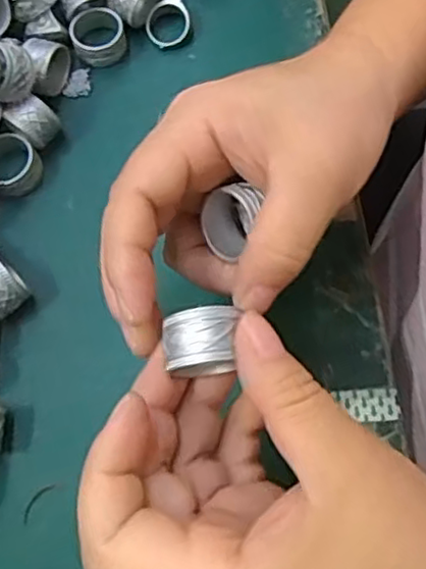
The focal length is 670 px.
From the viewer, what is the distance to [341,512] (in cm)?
18.6

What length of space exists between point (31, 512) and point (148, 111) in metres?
0.19

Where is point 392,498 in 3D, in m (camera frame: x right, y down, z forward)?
(0.047, 0.054, 0.187)

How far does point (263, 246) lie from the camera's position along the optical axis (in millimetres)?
223

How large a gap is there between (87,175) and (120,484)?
179mm

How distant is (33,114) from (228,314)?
0.16 m

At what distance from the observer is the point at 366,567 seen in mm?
180

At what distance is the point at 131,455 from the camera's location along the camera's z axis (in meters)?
0.20

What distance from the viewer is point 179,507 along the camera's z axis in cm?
21.1

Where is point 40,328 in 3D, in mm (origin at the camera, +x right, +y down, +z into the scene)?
(-77, 17, 315)

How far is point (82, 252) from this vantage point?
32.4cm

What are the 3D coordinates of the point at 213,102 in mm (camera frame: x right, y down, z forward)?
(0, -63, 222)

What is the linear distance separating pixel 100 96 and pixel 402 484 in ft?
0.79

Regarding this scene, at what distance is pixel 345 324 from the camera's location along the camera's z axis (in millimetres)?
302

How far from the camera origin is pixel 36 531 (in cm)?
29.2

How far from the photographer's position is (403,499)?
0.615 ft
